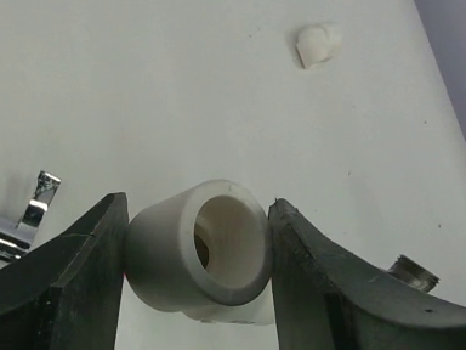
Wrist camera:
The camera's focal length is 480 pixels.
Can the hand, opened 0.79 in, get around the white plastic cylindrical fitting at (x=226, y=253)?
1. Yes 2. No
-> 2. No
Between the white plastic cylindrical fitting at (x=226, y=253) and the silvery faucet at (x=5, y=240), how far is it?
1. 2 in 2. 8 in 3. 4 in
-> 2. 8 in
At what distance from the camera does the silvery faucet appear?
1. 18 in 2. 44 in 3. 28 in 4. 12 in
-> 4. 12 in
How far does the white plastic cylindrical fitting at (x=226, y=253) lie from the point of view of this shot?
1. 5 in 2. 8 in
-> 1. 5 in
